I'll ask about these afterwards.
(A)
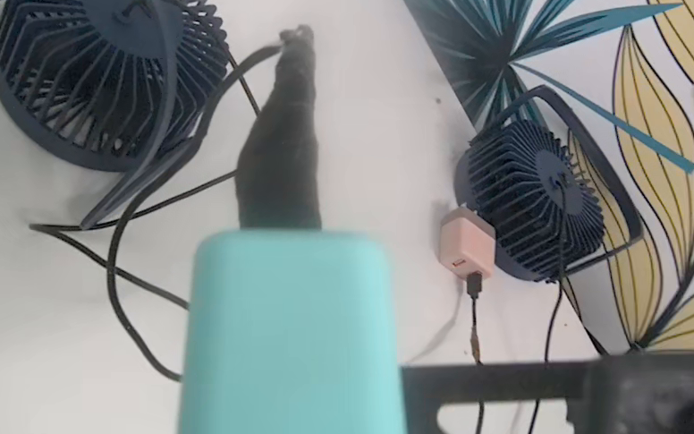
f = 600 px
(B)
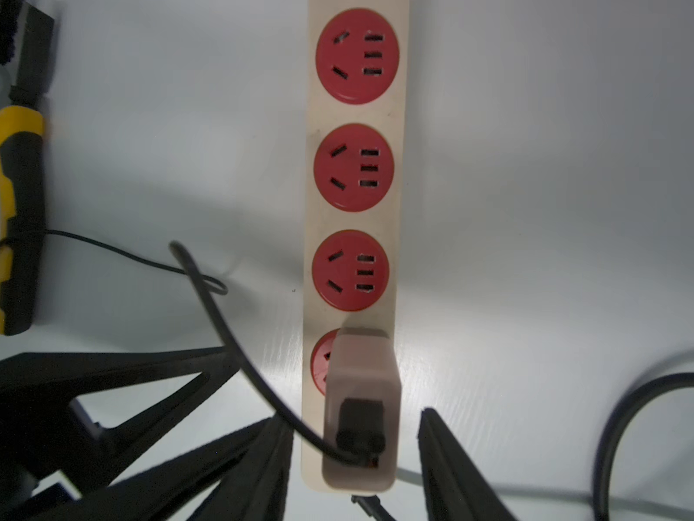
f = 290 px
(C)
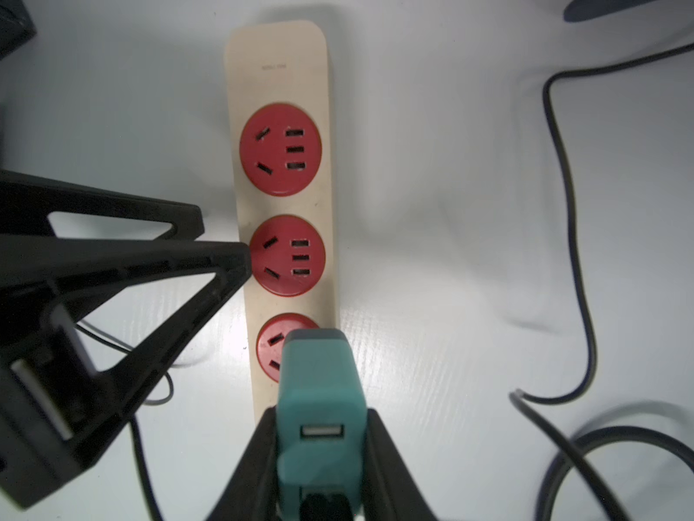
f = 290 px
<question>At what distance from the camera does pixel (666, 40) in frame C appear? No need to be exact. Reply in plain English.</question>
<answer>It's about 15 centimeters away.</answer>
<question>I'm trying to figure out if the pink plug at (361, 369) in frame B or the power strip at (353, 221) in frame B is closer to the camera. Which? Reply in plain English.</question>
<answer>That would be the pink plug.</answer>
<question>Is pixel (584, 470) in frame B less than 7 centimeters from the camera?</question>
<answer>no</answer>
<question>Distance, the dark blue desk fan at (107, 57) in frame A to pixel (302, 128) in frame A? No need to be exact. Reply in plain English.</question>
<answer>About 24 centimeters apart.</answer>
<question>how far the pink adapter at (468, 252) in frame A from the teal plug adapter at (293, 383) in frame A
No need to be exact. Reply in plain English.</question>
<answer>45 centimeters</answer>
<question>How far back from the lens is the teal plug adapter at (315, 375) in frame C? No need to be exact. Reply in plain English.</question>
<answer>About 9 centimeters from the camera.</answer>
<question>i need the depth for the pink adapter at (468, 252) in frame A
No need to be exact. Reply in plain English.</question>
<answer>I'd estimate 50 centimeters.</answer>
